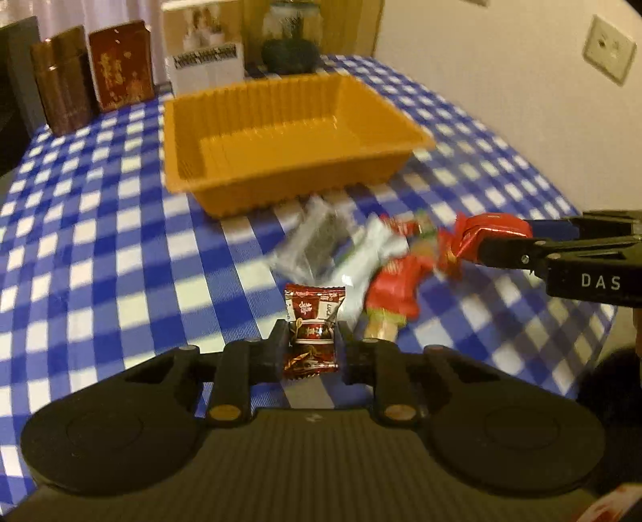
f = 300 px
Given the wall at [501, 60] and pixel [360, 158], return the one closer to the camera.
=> pixel [360, 158]
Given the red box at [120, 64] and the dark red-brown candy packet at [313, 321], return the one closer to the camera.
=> the dark red-brown candy packet
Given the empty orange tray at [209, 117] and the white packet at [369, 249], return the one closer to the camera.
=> the white packet
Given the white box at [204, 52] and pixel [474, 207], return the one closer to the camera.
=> pixel [474, 207]
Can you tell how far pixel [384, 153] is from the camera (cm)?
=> 27.1 cm
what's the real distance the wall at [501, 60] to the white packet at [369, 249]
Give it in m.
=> 0.499 m
